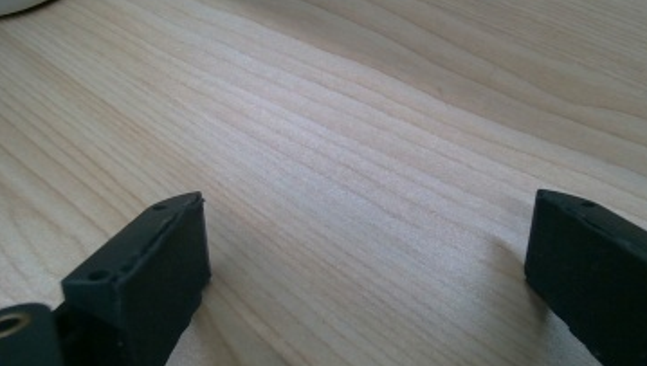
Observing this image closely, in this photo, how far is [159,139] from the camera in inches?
4.85

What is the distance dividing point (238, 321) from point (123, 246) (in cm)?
4.1

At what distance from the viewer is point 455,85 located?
132 millimetres

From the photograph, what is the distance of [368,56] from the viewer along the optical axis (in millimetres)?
139

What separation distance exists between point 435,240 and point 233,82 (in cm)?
8.4

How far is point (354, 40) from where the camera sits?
0.14 metres

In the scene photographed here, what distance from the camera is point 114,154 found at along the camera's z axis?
0.397ft

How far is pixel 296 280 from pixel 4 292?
0.07 m

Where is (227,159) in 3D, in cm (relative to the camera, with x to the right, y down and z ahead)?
(-2.9, -0.7, 11.9)

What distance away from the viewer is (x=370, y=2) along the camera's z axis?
0.501ft

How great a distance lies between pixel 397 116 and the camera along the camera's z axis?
12.6 centimetres

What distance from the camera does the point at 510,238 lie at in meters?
0.10

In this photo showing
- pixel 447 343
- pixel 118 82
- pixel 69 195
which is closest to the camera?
pixel 447 343

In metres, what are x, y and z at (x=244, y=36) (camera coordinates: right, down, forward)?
(-0.029, -0.054, 0.145)

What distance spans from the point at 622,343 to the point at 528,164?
0.07m

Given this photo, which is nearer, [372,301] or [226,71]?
[372,301]

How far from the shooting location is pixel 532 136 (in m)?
0.12

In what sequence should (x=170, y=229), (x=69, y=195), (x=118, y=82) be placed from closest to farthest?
(x=170, y=229), (x=69, y=195), (x=118, y=82)

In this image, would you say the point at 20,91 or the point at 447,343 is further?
the point at 20,91

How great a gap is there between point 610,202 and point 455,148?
1.81 inches

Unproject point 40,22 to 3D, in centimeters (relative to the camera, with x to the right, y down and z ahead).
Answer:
(-10.7, -6.1, 15.1)

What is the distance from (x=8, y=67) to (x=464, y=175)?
0.521 ft
